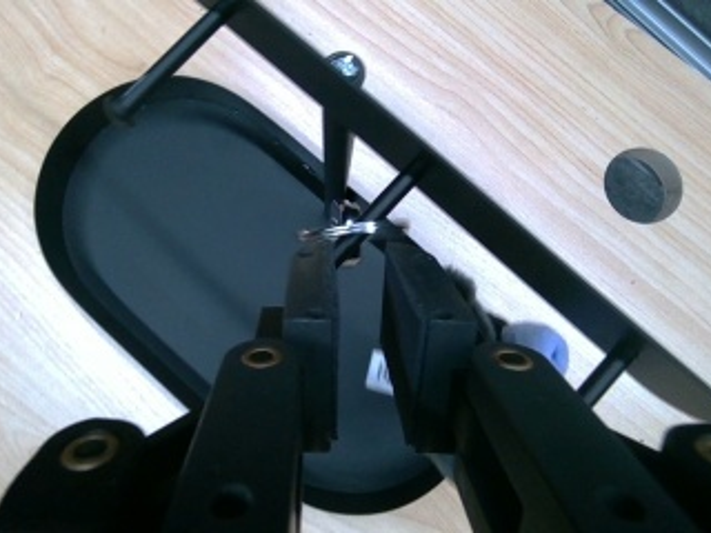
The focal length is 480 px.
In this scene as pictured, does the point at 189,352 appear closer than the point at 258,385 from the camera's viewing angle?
No

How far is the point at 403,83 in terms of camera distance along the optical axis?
0.320 metres

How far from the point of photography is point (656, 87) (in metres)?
0.330

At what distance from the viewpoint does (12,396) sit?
28.1 centimetres

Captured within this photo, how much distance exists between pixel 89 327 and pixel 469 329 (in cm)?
28.1

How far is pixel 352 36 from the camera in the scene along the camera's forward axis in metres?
0.321

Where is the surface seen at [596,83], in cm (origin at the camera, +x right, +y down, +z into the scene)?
(15.8, -12.0, 32.8)

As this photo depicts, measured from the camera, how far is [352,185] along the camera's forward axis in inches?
12.10

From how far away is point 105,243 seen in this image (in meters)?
0.295

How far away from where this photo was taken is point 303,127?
12.23 inches

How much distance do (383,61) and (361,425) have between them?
0.234 meters

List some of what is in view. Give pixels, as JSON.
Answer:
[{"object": "key ring", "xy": [334, 234]}]

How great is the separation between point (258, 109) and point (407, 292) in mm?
254

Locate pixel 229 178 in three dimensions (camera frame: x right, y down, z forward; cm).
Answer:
(-8.0, -5.6, 30.3)

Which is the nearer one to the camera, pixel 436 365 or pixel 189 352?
pixel 436 365

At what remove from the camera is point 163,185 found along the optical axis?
30.0 cm

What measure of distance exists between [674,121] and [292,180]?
251mm
